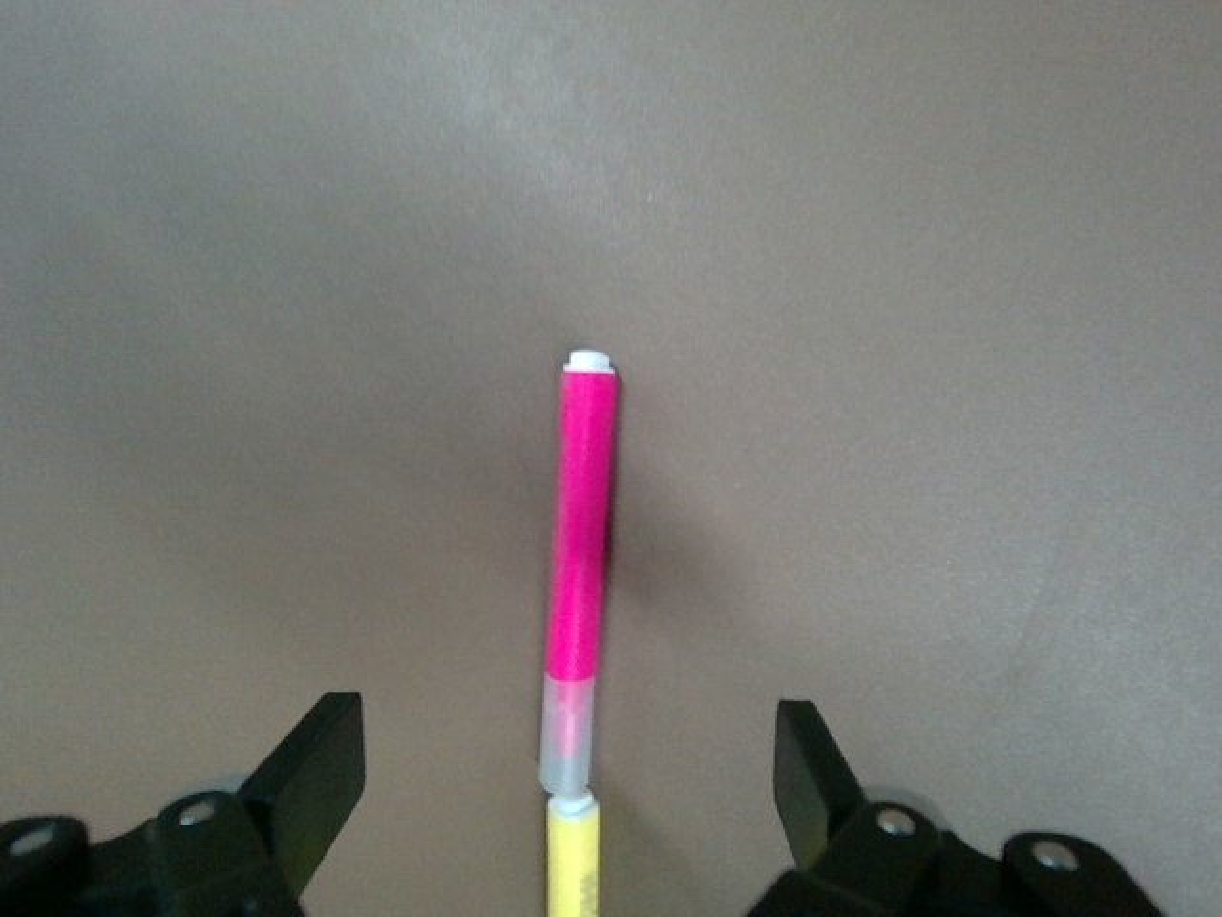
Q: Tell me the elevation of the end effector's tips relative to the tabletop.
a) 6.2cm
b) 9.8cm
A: a
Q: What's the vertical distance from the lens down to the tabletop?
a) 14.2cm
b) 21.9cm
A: b
